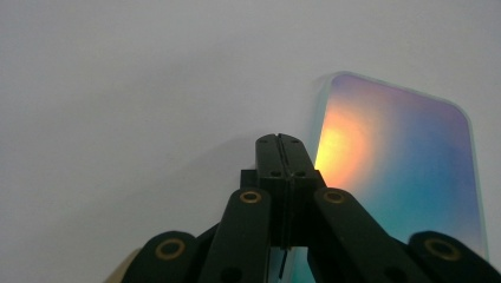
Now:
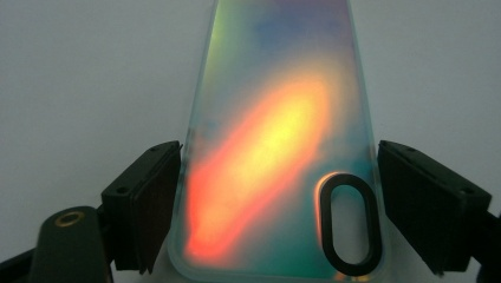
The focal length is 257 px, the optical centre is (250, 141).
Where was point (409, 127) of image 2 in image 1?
out of view
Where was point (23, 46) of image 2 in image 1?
[152, 78]
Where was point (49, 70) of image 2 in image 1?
[175, 115]
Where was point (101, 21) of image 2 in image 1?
[234, 71]
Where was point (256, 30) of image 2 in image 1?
[396, 134]
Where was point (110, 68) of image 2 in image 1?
[239, 134]
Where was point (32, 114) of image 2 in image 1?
[153, 167]
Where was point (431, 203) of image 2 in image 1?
on the gripper
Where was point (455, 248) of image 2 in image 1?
on the gripper
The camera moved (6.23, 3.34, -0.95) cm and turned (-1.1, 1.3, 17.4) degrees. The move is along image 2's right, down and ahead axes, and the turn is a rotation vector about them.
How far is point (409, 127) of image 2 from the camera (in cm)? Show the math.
Match in image 1: out of view, so can't triangulate
Depth: about 12.0 cm
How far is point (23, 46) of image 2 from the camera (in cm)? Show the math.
Match in image 1: (152, 78)
Lens distortion: small
With the camera's turn undone = (152, 78) rotated by (1.1, -1.3, -17.4) degrees = (130, 106)
Shift in x = 130 - 23 = 107 px
Pixels from centre = 130 - 250 = -120 px
Depth = (focal length * move right - pixels from centre * move ahead) / shift = (257 * 6.23 - (-120) * (-0.95)) / 107 = (1601.11 - 114) / 107 = 1487.11 / 107 = 13.9 cm
